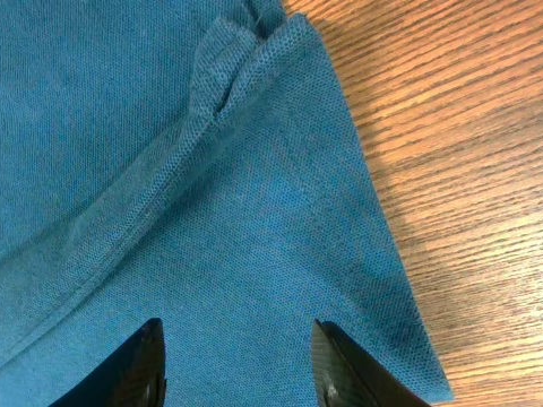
From the current fingertip position, the blue fabric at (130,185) is reached by moving 0.047 metres left, 0.016 metres up and 0.065 metres forward.
